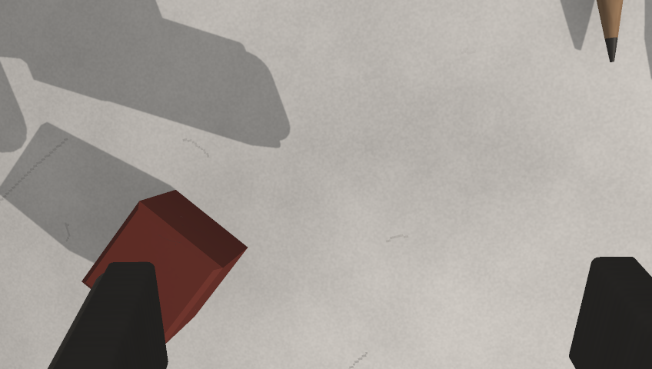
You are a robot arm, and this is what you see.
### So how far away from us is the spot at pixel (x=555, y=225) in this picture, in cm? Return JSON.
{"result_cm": 13.8}

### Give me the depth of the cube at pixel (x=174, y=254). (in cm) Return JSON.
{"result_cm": 12.7}

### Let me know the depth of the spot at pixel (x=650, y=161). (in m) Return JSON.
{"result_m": 0.134}

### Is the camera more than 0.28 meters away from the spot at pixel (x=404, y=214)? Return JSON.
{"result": false}

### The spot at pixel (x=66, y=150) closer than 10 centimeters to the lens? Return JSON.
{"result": false}

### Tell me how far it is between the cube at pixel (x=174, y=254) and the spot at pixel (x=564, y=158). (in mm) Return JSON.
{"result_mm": 90}

